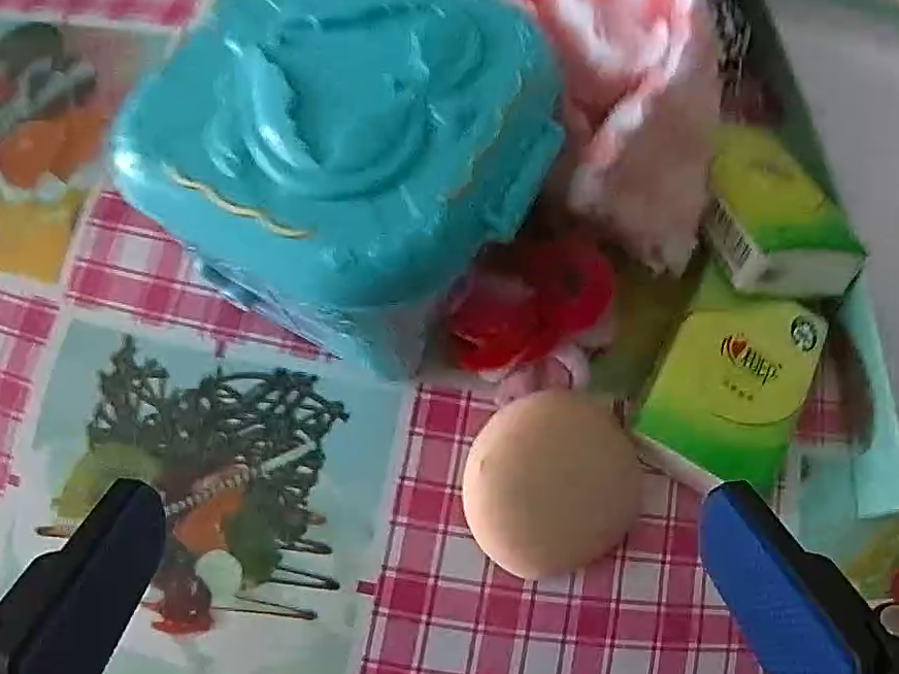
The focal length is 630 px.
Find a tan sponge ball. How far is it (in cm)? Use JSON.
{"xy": [553, 486], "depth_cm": 16.5}
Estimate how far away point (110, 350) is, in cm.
19.4
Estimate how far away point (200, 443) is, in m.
0.185
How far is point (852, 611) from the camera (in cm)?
6.1
